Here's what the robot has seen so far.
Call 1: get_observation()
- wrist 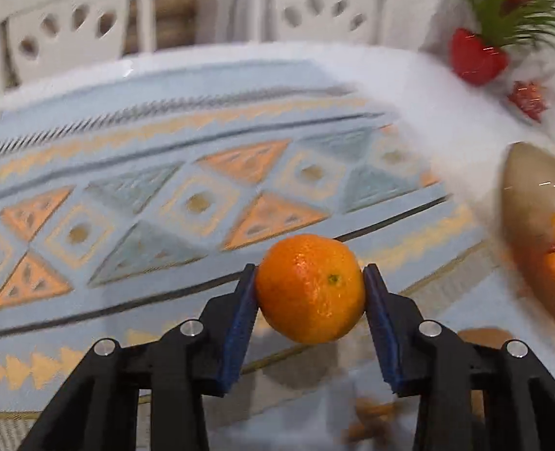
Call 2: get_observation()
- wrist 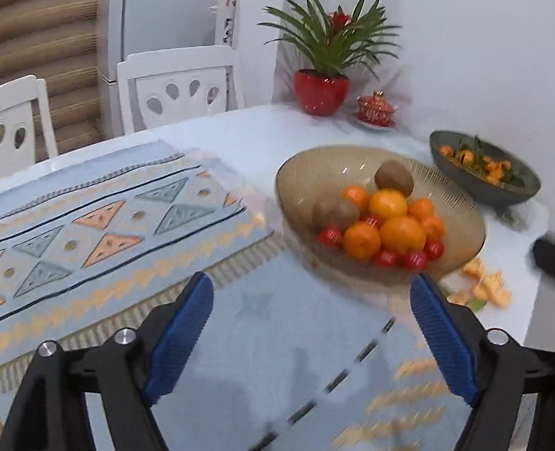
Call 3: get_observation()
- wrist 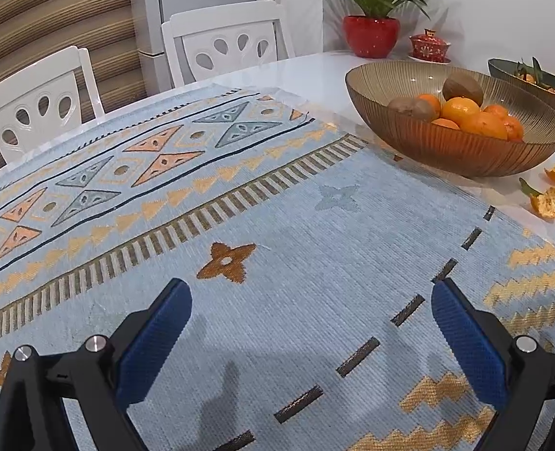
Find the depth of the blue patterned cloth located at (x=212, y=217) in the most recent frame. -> That's 23.7 centimetres.
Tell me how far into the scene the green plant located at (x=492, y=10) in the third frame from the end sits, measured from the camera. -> The green plant located at (x=492, y=10) in the third frame from the end sits about 39.0 centimetres away.
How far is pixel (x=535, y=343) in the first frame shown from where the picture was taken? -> It's 18.1 centimetres away.
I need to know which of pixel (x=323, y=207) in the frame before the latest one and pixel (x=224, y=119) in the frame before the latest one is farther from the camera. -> That's pixel (x=224, y=119) in the frame before the latest one.
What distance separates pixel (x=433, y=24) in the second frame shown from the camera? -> The camera is 55.6 centimetres from pixel (x=433, y=24) in the second frame shown.
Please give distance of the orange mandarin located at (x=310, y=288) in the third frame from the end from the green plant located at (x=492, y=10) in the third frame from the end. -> My estimate is 70.8 centimetres.
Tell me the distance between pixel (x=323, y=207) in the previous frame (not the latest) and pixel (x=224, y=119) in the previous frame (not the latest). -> roughly 45.4 centimetres
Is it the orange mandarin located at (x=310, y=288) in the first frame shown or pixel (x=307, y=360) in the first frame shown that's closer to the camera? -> That would be the orange mandarin located at (x=310, y=288) in the first frame shown.
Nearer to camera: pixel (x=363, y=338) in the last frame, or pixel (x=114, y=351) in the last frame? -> Closer: pixel (x=114, y=351) in the last frame
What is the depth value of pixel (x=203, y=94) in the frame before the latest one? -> About 77.4 centimetres from the camera.
